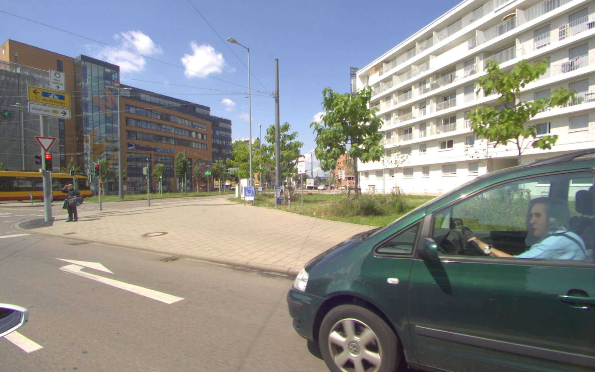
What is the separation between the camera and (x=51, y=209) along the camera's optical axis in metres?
22.7

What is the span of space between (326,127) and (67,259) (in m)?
11.7

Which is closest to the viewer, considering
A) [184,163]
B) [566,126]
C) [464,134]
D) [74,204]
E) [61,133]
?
[74,204]

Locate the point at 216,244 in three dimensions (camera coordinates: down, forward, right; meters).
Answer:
(1.34, 8.09, -2.16)

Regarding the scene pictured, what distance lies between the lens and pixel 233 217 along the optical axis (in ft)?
43.9

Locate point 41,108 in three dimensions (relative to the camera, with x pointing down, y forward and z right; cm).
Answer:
(-381, 1459, -1228)

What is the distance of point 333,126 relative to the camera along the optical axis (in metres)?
14.9

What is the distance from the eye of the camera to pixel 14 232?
1120 centimetres

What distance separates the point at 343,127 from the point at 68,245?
10.5 m

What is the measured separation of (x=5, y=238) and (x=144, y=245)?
5.52 metres

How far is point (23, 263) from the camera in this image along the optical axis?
6.48m

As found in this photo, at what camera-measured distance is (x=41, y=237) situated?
10125 millimetres

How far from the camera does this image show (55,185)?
31.3m

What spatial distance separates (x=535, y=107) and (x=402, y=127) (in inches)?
1511

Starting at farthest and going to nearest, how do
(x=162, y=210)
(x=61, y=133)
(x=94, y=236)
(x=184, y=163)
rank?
(x=61, y=133)
(x=184, y=163)
(x=162, y=210)
(x=94, y=236)

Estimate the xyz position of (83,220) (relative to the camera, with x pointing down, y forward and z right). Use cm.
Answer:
(129, 1408, -993)

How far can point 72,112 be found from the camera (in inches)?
614

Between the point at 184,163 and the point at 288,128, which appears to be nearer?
the point at 288,128

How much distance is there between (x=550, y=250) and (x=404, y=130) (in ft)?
151

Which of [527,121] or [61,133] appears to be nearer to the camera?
[527,121]

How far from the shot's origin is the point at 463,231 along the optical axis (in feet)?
6.98

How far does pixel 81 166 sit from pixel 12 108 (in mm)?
14949

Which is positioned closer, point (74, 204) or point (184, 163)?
point (74, 204)
